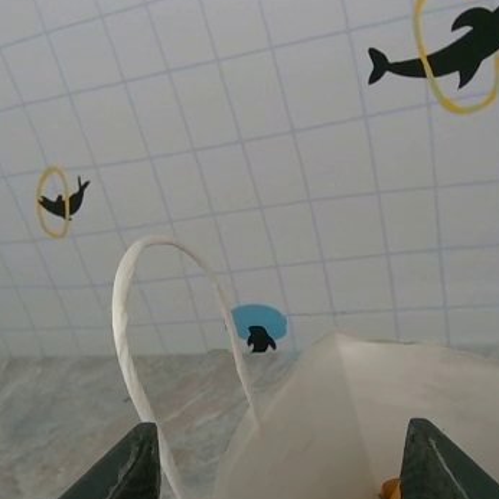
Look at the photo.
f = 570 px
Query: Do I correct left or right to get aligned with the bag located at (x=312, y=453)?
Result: right
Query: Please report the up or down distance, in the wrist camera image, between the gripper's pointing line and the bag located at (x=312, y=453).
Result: down: 0.148 metres
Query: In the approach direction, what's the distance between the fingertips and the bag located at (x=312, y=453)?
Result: 0.141 metres
